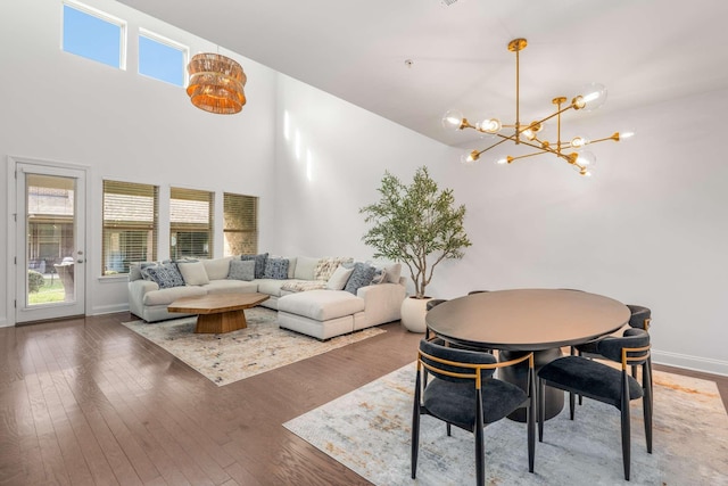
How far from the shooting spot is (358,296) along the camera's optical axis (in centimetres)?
478

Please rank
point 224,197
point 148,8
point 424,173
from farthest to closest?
point 224,197
point 424,173
point 148,8

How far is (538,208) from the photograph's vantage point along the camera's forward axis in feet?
14.5

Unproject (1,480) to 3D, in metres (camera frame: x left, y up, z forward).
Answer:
(1.91, -1.25, 1.82)

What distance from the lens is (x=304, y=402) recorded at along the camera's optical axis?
2723mm

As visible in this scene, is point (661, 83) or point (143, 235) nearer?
point (661, 83)

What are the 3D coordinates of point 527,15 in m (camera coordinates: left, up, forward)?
(-1.05, 1.46, 2.22)

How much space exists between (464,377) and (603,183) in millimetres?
3500

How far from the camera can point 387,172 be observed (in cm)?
575

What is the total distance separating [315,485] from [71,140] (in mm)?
6178

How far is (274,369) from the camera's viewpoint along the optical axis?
3363mm

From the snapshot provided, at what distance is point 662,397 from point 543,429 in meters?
1.40

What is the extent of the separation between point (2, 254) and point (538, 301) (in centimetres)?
675

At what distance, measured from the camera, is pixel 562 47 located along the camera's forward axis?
8.46 feet

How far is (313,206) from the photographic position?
7.21 metres

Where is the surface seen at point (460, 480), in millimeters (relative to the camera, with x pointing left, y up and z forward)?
(-514, -1271, 1850)

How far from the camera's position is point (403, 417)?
2.51 meters

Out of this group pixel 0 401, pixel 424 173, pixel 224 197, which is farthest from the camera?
pixel 224 197

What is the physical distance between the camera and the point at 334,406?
8.68ft

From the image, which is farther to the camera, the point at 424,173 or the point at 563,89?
the point at 424,173

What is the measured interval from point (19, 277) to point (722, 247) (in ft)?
28.0

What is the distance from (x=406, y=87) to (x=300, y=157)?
4.56 metres

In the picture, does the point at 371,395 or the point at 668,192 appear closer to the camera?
the point at 371,395
